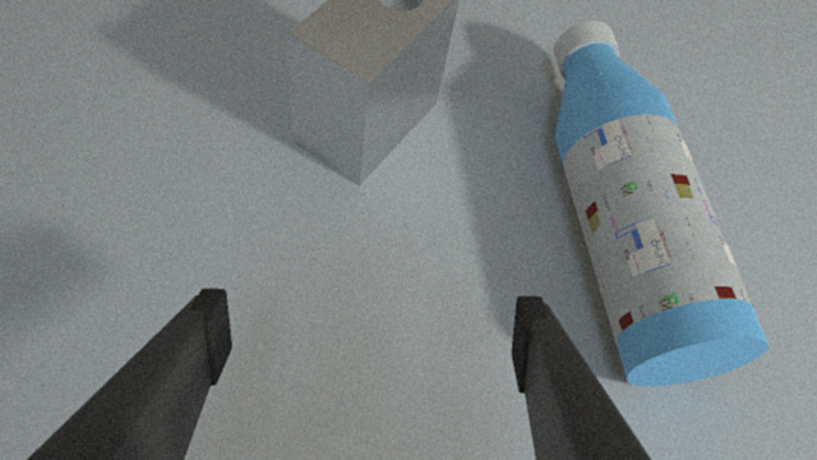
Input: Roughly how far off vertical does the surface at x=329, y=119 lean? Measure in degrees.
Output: 0
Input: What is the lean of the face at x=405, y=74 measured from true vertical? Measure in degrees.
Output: 0
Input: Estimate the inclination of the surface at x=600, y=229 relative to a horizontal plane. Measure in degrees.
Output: 75
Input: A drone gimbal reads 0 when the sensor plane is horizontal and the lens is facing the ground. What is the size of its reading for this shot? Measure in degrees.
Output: 31
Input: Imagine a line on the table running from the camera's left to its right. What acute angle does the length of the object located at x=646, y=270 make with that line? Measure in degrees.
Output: 82
